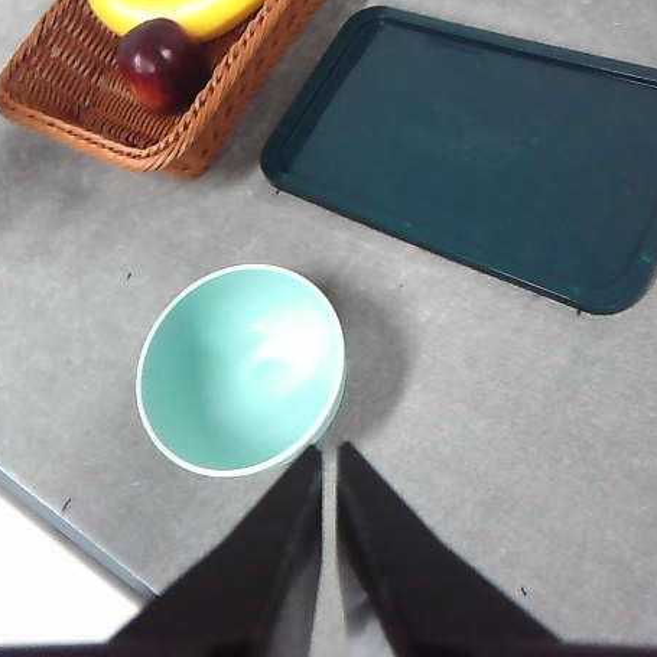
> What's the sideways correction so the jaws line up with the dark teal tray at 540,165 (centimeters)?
right: 13.2 cm
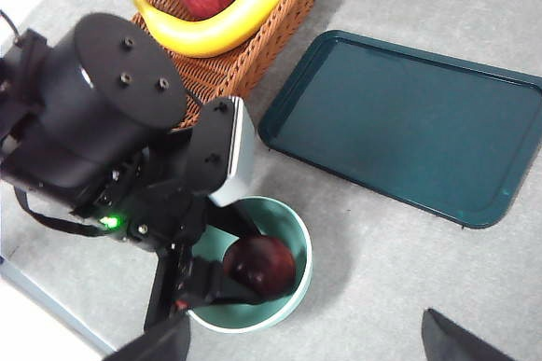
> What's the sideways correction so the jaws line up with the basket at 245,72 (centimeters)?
left: 6.2 cm
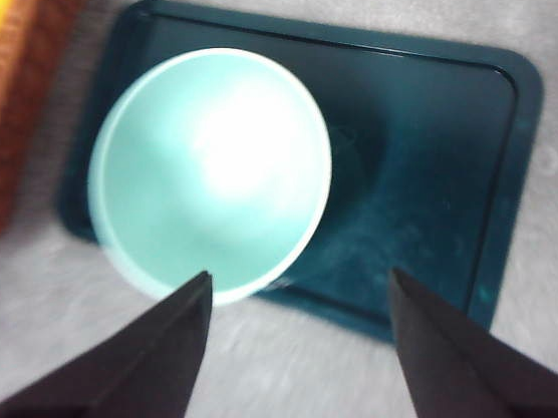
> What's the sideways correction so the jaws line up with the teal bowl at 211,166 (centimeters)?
left: 5.3 cm
